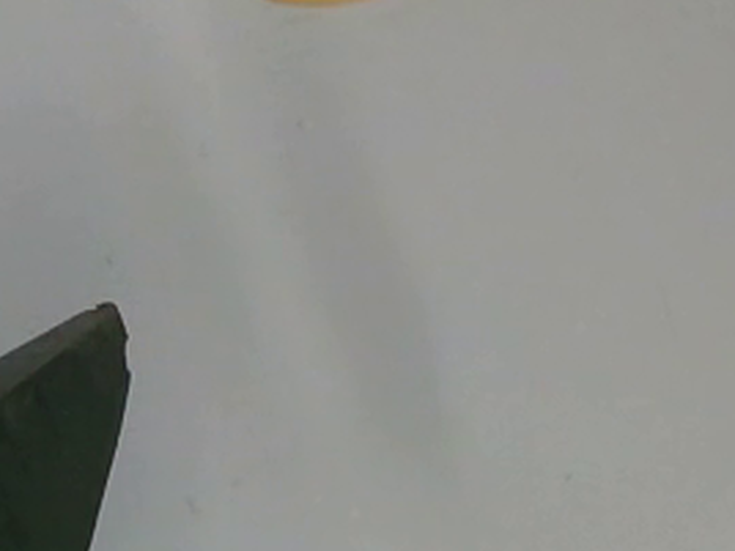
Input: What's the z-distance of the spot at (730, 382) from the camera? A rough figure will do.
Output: about 0.36 m
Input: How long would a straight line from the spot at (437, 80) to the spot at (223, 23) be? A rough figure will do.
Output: about 0.07 m
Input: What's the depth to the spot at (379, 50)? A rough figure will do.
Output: about 0.35 m
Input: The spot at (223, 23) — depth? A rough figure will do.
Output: about 0.35 m
